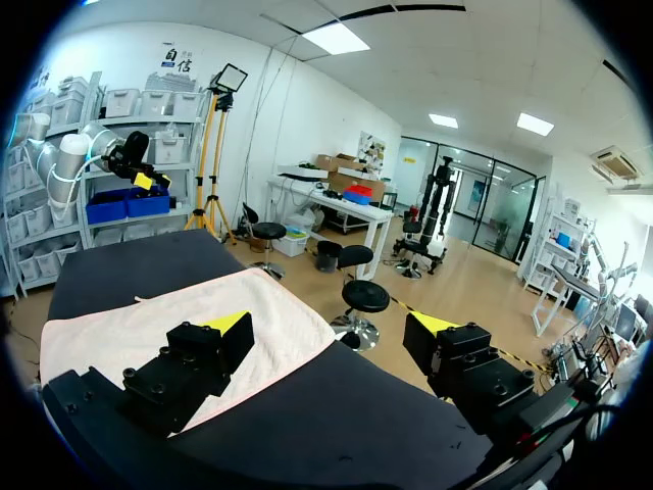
Query: As seen in the photo, which lies farther from the camera: the spot at (409, 239) or the spot at (450, 319)?
Result: The spot at (409, 239)
Query: What margin of depth does the spot at (431, 232) have over the spot at (240, 117) (m)?
Result: 0.76m
Query: Compute the depth of the spot at (338, 163) in camera coordinates. Measure in m.
Result: 3.16m
Query: Tell me how far into the scene the spot at (271, 178) sits, measured from the camera. Measure in m.
Result: 2.47m
